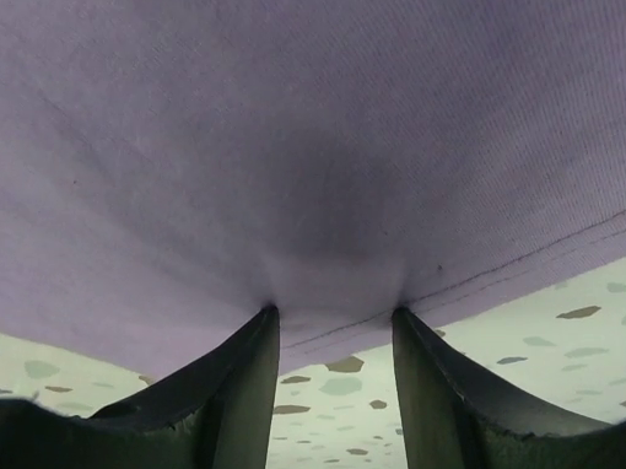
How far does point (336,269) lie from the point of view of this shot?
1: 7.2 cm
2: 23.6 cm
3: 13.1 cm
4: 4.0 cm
3
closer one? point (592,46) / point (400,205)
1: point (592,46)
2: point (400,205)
1
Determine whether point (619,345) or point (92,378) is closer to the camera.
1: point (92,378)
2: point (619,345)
2
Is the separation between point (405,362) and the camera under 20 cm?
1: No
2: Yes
2
